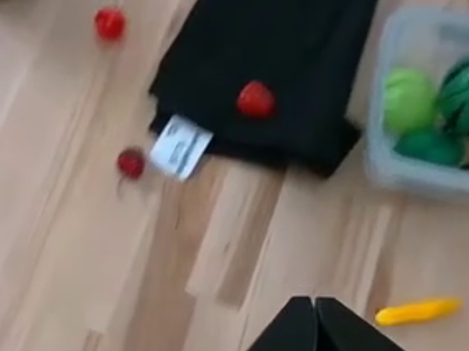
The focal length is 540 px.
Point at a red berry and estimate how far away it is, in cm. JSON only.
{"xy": [111, 20], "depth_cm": 42.2}
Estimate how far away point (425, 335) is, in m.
0.405
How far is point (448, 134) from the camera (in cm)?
39.7
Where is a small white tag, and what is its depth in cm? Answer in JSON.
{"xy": [183, 139], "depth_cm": 41.9}
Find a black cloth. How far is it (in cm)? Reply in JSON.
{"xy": [275, 30], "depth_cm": 44.2}
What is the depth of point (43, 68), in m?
0.426
